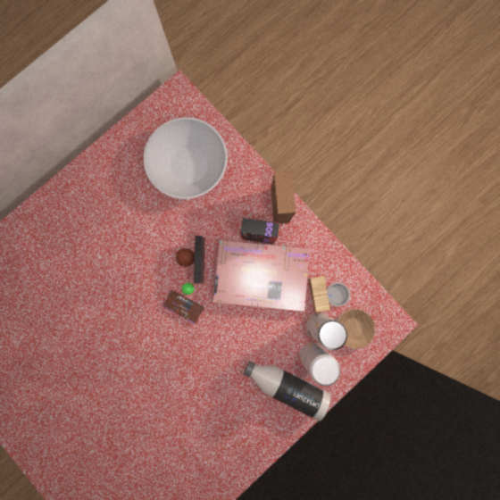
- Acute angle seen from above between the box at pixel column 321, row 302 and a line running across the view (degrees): 81
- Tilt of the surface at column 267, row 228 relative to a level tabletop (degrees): 0
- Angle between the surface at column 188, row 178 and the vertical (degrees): 88
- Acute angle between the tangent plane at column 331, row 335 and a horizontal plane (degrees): 0
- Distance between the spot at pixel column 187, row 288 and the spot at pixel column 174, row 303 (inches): 1.7
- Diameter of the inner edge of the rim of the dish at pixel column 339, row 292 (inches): 1.7
